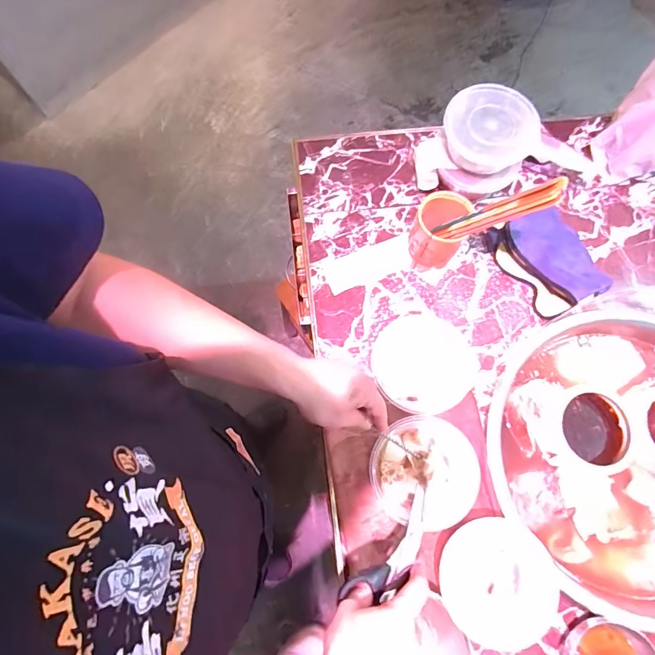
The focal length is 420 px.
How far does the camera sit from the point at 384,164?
29.33 inches

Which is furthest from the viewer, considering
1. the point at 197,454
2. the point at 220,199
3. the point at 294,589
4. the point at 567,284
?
the point at 220,199

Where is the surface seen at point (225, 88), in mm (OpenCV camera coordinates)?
(-429, -1002, 1744)

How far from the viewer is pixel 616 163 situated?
2.363 ft

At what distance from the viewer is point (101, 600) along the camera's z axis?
0.772 feet

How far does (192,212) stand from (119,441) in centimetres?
147.8

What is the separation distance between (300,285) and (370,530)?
17.42 inches

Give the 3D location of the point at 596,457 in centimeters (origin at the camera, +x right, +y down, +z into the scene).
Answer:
(39.1, 18.8, 60.4)

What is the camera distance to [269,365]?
414mm

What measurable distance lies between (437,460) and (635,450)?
311 mm

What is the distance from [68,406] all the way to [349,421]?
29.1 centimetres

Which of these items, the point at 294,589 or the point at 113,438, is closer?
the point at 113,438

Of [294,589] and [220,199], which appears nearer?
[294,589]

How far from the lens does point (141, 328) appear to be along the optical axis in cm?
38.6

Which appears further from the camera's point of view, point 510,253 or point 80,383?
point 510,253

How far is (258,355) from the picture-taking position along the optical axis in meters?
0.410

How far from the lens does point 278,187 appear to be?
5.460ft

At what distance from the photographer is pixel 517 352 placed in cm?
65.3

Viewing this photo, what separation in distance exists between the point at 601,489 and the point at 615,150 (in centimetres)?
55.9

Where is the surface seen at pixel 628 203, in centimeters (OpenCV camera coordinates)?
(53.1, -22.0, 73.4)

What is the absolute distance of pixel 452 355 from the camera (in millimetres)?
654

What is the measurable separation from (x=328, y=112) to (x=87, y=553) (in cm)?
183.9

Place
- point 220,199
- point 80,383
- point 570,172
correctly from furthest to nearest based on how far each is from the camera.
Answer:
point 220,199, point 570,172, point 80,383
